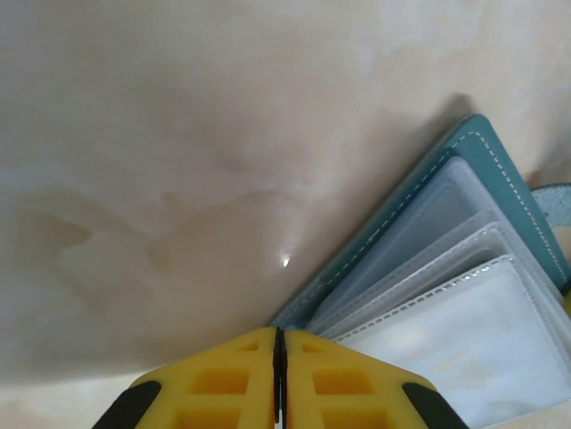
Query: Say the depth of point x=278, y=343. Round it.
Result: 8 cm
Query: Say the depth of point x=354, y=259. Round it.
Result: 9 cm
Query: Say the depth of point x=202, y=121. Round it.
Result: 7 cm
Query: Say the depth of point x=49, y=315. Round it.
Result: 8 cm
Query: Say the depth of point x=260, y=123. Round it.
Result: 8 cm
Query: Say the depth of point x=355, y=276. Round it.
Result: 9 cm
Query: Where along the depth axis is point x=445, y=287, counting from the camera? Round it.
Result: 9 cm
